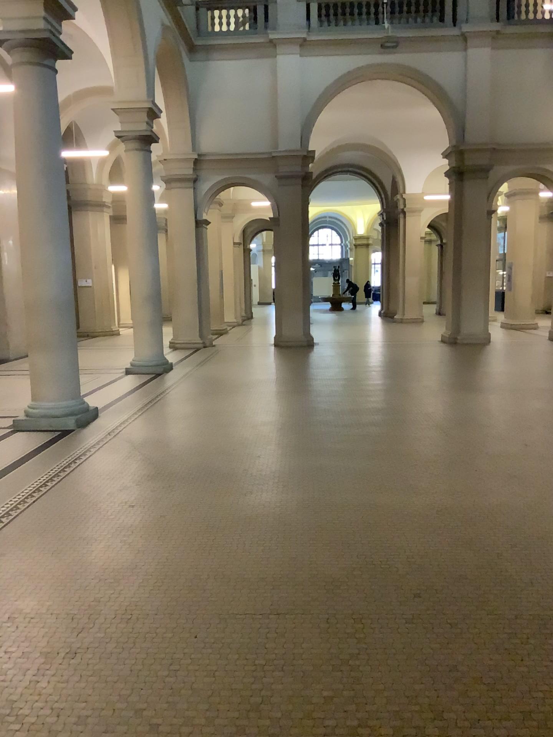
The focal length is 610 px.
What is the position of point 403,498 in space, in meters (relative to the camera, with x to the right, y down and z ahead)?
(0.92, 0.99, 4.42)

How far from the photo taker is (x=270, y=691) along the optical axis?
7.72 feet

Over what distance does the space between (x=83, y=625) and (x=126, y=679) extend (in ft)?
1.63

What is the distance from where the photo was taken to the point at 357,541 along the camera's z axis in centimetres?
370

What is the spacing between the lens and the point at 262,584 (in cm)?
319

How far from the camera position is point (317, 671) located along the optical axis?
2.46 metres

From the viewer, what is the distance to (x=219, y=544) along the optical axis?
3.70m

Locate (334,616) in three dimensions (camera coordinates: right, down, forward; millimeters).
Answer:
(275, 1198, 2863)

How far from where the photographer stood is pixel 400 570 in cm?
331

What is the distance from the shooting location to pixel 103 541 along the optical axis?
3.77m

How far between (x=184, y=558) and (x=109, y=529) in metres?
0.71

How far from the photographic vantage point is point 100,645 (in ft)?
8.79

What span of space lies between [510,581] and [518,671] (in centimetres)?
76

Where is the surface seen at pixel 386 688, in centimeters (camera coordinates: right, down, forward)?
(43, 126, 236)

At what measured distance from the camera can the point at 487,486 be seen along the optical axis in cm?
459
